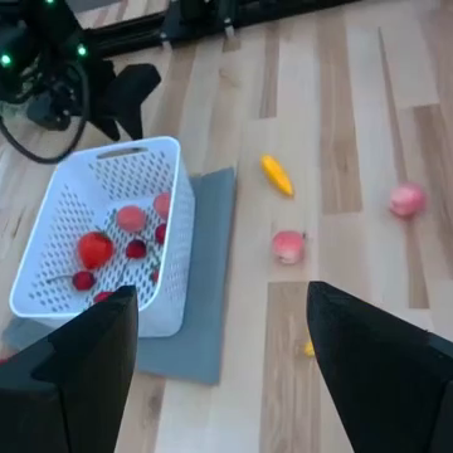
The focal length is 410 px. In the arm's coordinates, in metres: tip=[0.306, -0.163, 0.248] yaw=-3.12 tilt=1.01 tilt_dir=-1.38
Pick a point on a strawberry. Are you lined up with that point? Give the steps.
Strawberry: at (96, 246)
Spot straight below the gripper: (286, 452)
Offset right in the picture ~ -0.172 m
Offset up in the picture ~ 0.202 m
Picture right, in the arm's axes = (cos(yaw), sin(yaw)) = (cos(-3.12), sin(-3.12)) = (-1.000, -0.022)
Picture up, in the arm's axes = (-sin(yaw), cos(yaw)) = (0.022, -1.000)
Move = offset right * picture right + offset up * picture up = -0.172 * (-1.000, -0.022) + 0.202 * (0.022, -1.000) = (0.176, -0.198) m
Target = tip + move = (0.306, -0.163) + (0.176, -0.198) = (0.482, -0.361) m
Length of the move = sqrt(0.176**2 + (-0.198)**2) = 0.265 m
Lined up (within 0.02 m)? 0.265 >= 0.02, so no
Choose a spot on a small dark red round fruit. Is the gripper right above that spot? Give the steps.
Small dark red round fruit: at (135, 249)
Spot straight below the gripper: (286, 452)
Offset right in the picture ~ -0.130 m
Offset up in the picture ~ 0.196 m
Picture right, in the arm's axes = (cos(yaw), sin(yaw)) = (cos(-3.12), sin(-3.12)) = (-1.000, -0.022)
Picture up, in the arm's axes = (-sin(yaw), cos(yaw)) = (0.022, -1.000)
Move = offset right * picture right + offset up * picture up = -0.130 * (-1.000, -0.022) + 0.196 * (0.022, -1.000) = (0.134, -0.193) m
Target = tip + move = (0.306, -0.163) + (0.134, -0.193) = (0.440, -0.356) m
Length of the move = sqrt(0.134**2 + (-0.193)**2) = 0.235 m
Lined up (within 0.02 m)? 0.235 >= 0.02, so no
